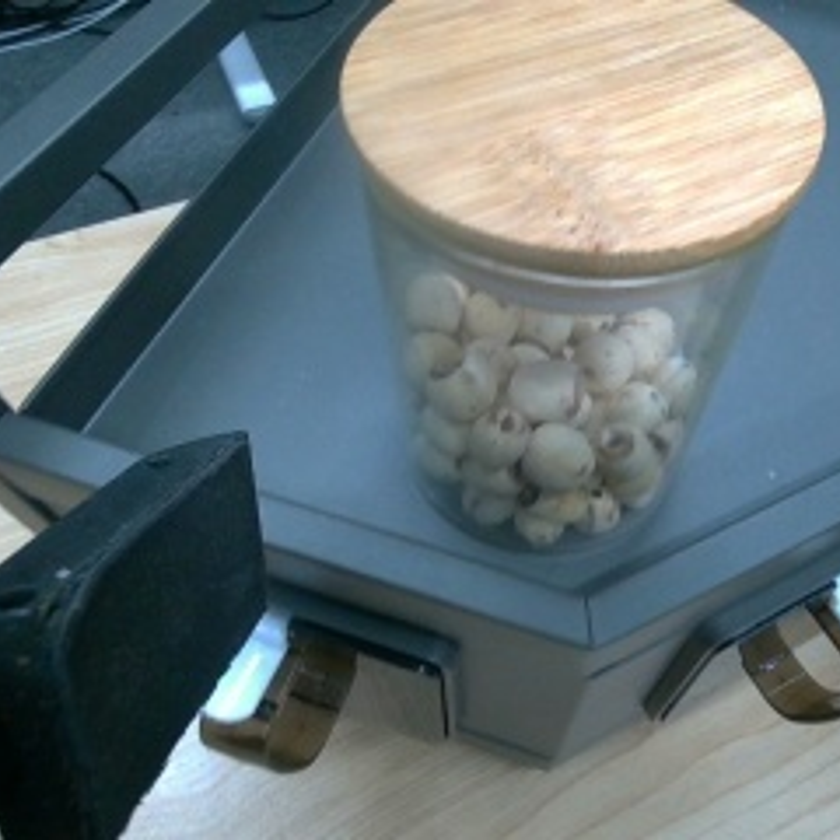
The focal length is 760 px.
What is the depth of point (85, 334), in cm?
16.0
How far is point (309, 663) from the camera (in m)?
0.158
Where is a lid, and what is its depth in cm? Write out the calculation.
Location: (589, 134)
Edges: (355, 138), (820, 138)
Apparent span = 820 − 355 = 465 px
Physical span ≈ 6.6 cm
Distance = focal length × physical span / apparent span = 760 × 6.6 / 465 = 10.8 cm
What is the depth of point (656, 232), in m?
0.097
